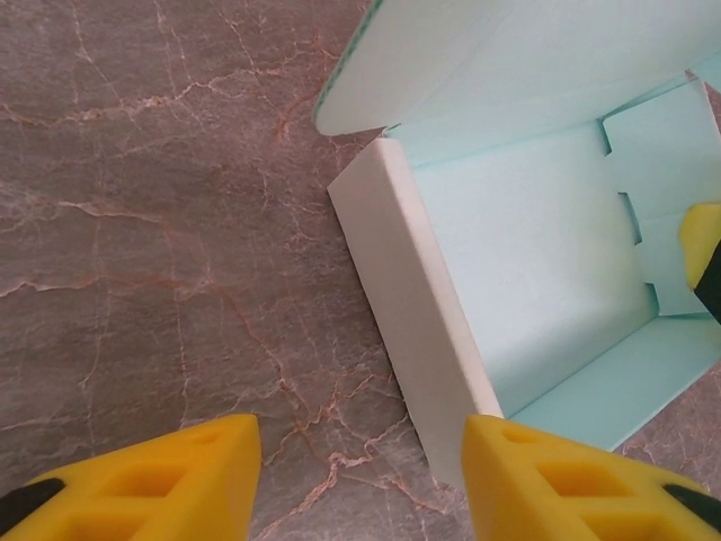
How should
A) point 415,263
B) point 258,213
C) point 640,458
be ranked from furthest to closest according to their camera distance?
point 640,458
point 258,213
point 415,263

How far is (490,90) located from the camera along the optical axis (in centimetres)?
11.5

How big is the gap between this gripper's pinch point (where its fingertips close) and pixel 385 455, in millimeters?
54

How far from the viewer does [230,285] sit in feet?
0.418

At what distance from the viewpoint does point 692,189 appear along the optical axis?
7.35 inches

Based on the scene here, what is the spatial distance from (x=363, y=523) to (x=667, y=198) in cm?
18.6

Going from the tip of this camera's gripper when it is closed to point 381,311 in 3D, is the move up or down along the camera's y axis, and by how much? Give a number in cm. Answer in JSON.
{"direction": "up", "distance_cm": 2.2}

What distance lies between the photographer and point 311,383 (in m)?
0.134

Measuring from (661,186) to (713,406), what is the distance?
0.390ft

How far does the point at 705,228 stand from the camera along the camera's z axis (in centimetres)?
17.1

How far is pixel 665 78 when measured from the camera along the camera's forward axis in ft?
0.583

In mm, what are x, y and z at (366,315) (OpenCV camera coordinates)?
(4, 14, 145)

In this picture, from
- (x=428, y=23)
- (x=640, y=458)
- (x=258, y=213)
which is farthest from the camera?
(x=640, y=458)

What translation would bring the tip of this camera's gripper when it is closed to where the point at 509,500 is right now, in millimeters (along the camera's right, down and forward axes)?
(22, 0, -26)

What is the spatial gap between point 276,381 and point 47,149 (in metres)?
0.086

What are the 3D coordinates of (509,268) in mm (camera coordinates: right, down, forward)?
(61, -1, 175)

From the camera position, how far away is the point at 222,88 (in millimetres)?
135

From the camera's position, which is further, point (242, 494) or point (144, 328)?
point (144, 328)

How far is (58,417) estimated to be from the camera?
10.5 centimetres

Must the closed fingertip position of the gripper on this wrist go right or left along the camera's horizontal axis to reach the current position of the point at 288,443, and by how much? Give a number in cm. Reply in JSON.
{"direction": "left", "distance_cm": 2.0}

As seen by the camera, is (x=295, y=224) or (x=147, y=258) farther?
(x=295, y=224)

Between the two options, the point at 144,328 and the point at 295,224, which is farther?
the point at 295,224

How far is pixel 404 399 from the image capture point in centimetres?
14.6

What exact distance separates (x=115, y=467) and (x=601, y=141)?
9.17 inches

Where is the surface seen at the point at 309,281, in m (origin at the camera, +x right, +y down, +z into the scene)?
(-0.014, 0.003, 0.138)

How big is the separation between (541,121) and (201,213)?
0.130 m

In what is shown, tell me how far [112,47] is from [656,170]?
216 mm
